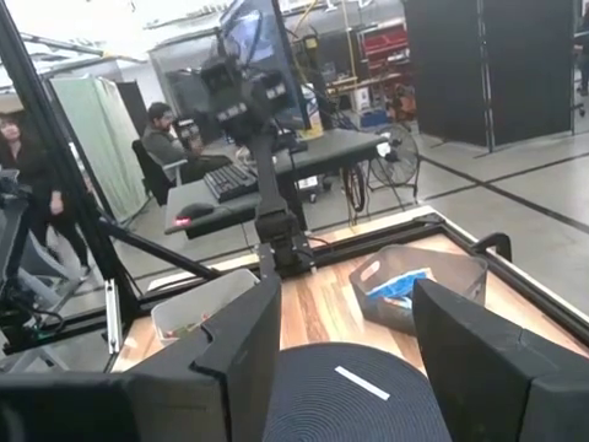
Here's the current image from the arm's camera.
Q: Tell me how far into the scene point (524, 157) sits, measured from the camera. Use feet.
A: About 12.5 ft.
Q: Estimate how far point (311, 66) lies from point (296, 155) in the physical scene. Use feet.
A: I'd say 1.4 ft.
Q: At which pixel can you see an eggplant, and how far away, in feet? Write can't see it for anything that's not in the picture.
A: can't see it
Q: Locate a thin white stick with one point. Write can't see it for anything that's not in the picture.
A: (361, 383)
